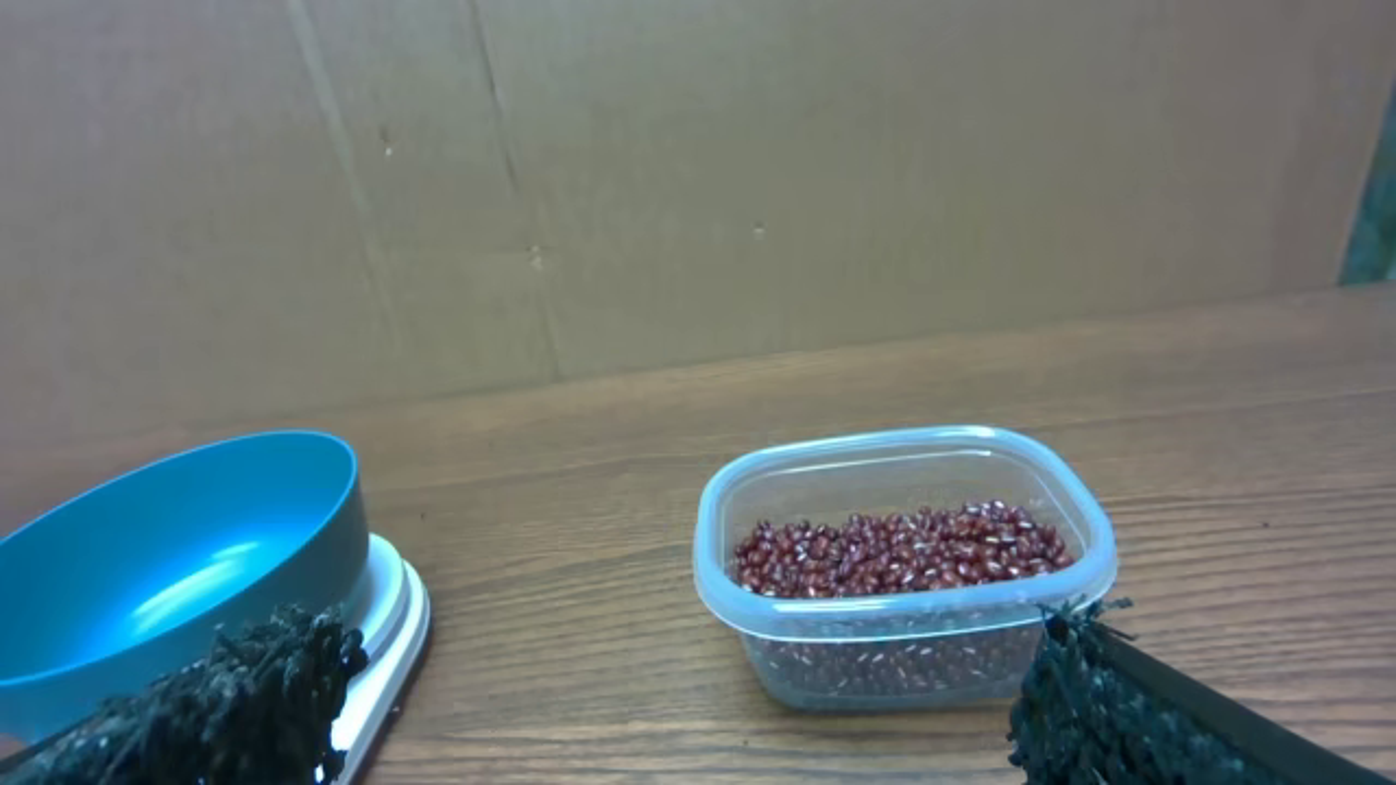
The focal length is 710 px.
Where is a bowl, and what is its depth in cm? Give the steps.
Location: (919, 650)
Endpoints: (698, 592), (1112, 546)
Size in pixels = sqrt((1112 - 698)^2 + (592 - 546)^2) = 417 px
True size: about 15.1 cm
Depth = focal length * true size / size in pixels = 710 * 15.1 / 417 = 25.7 cm
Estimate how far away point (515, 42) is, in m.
0.54
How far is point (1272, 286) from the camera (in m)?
0.59
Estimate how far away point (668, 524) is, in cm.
43.1
